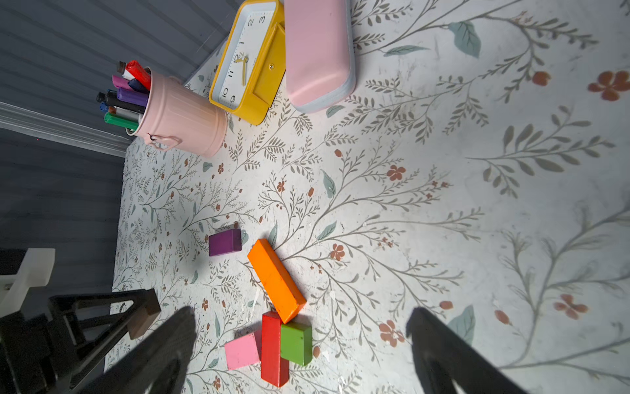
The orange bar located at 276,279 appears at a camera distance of 246 millimeters.
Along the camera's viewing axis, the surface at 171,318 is 85 millimeters out.
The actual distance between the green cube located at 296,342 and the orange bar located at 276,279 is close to 60 millimeters.
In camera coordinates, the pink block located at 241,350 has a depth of 261 millimeters.
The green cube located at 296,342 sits 219 millimeters from the camera.
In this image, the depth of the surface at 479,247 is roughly 158 millimeters.
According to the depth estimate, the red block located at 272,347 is 236 millimeters from the camera.
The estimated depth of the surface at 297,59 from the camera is 235 millimeters.
